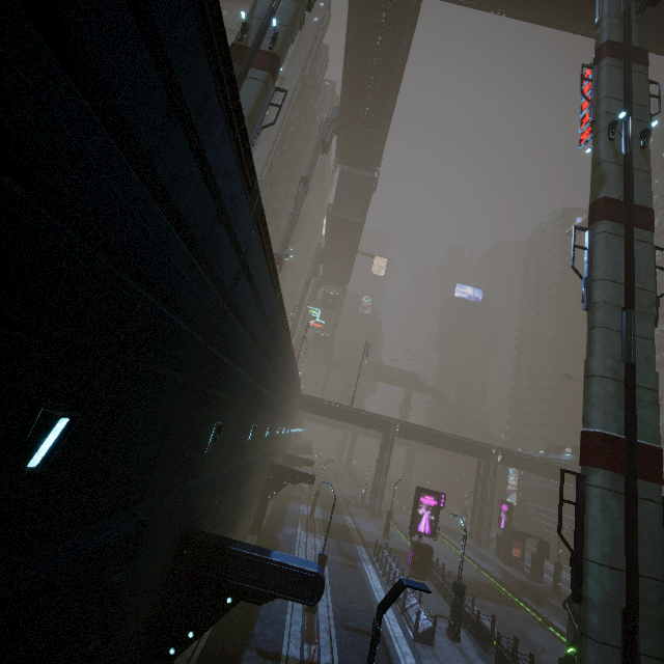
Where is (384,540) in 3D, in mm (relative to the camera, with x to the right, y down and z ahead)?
(5048, 20040, 31984)

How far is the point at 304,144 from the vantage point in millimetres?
51812

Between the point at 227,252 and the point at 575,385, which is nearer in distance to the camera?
the point at 227,252

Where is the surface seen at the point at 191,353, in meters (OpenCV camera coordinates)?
(-2.46, 0.37, 5.81)

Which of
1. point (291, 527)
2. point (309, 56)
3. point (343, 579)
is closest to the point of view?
point (343, 579)

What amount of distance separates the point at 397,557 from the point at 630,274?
26.7 m

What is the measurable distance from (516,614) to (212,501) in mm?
28525

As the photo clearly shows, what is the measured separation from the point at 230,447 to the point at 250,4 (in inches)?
2256

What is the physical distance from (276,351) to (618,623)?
13566mm

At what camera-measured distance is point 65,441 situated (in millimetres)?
3664

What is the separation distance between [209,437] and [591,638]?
11.5 metres

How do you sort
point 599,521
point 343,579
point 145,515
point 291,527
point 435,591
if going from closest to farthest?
point 145,515 → point 599,521 → point 343,579 → point 435,591 → point 291,527

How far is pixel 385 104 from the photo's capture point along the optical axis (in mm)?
34469

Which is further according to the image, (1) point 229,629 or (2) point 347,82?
(2) point 347,82

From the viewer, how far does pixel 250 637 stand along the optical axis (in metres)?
12.9

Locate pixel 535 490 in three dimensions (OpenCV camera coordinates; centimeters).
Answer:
(3247, 2520, 5288)

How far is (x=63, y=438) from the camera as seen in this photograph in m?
3.44

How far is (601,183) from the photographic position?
43.2 ft

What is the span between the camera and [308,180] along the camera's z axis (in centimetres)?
3328

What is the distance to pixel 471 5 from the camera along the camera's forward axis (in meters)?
26.1

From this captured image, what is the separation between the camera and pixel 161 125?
353 centimetres

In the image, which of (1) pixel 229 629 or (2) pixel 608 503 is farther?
(1) pixel 229 629

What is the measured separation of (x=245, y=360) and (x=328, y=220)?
151 ft
